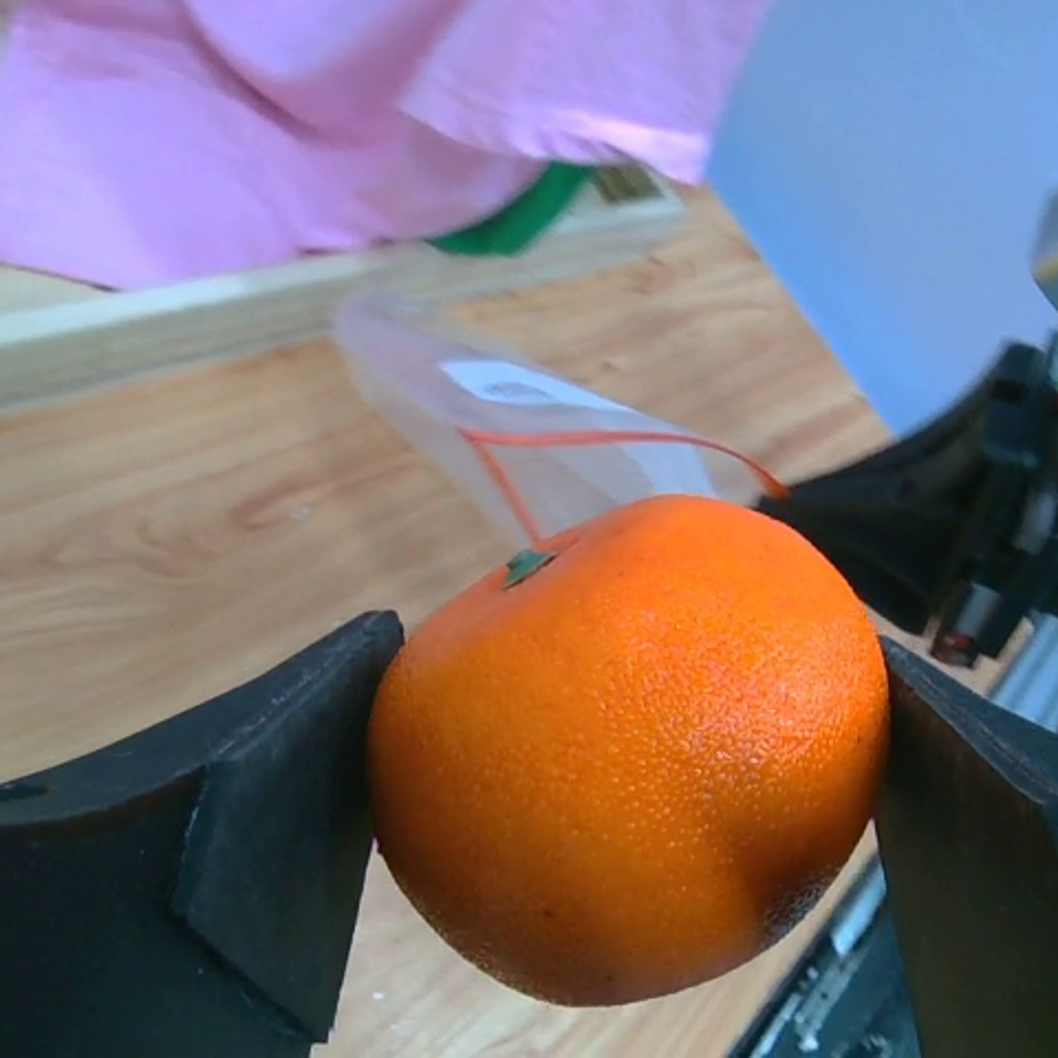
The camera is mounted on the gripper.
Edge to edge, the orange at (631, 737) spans 6.9 centimetres.
